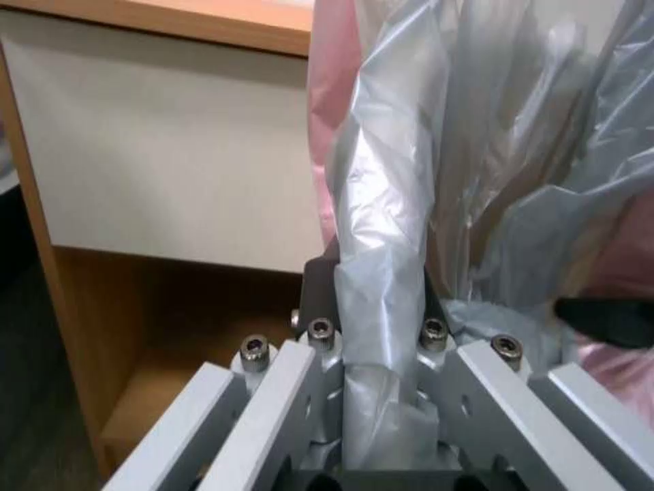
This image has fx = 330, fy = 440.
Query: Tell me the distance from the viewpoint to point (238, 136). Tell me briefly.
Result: Looking through the camera, point (238, 136) is about 10.3 in away.
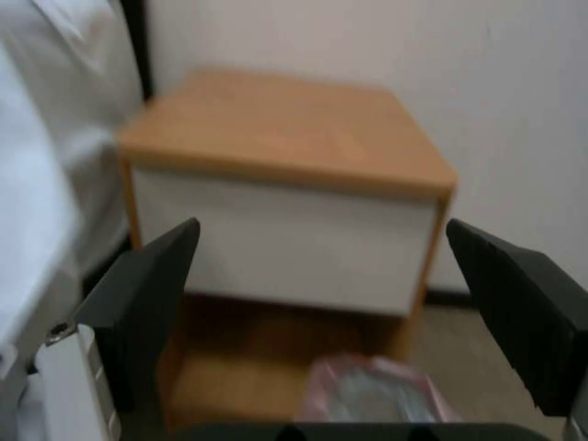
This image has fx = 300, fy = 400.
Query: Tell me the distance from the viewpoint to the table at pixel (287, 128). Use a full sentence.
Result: Looking through the camera, the table at pixel (287, 128) is about 15.0 in away.
